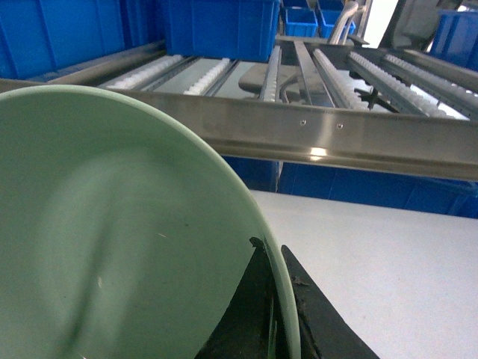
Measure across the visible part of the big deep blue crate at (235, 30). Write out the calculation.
True span ≈ 32.8 cm
Opposite edges: (166, 30), (275, 30)
Span in pixels = 275 − 166 = 109 px
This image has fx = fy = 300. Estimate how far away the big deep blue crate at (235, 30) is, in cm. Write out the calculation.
Distance from the camera = focal length × true span / span in pixels = 300 × 32.8 / 109 = 90.3 cm
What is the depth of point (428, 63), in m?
1.068
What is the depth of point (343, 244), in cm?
49.5
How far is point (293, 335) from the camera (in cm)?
6.9
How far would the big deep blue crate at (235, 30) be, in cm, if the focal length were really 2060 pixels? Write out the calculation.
Distance from the camera = focal length × true span / span in pixels = 2060 × 32.8 / 109 = 619.9 cm
